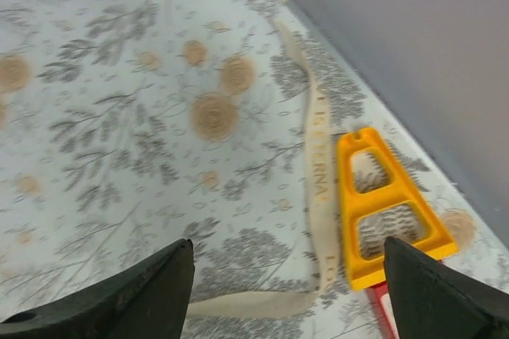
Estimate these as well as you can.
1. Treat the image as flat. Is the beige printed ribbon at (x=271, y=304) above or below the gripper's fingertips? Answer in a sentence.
In the image, the beige printed ribbon at (x=271, y=304) is below the gripper's fingertips.
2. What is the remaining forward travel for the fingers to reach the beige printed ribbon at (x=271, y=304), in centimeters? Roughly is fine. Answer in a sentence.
The along-axis distance from the fingertips to the beige printed ribbon at (x=271, y=304) works out to 6 cm.
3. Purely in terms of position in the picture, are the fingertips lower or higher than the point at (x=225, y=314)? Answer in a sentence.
In the picture, the fingertips appear higher than the point at (x=225, y=314).
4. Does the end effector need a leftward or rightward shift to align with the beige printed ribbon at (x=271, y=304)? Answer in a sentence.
In this image, the beige printed ribbon at (x=271, y=304) sits on the gripper's left.
